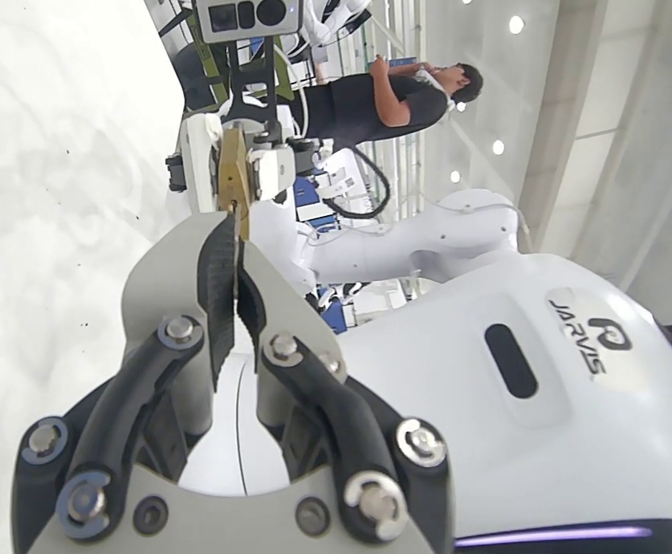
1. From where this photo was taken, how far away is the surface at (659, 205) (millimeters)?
3680 millimeters.
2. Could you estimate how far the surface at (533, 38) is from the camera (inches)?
158.8 inches.
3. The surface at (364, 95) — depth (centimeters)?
173.2 centimeters.
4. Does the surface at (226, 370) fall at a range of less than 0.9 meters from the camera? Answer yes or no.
Yes.
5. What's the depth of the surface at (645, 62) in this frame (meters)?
3.302 meters.
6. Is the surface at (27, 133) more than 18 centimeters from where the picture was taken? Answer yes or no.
Yes.
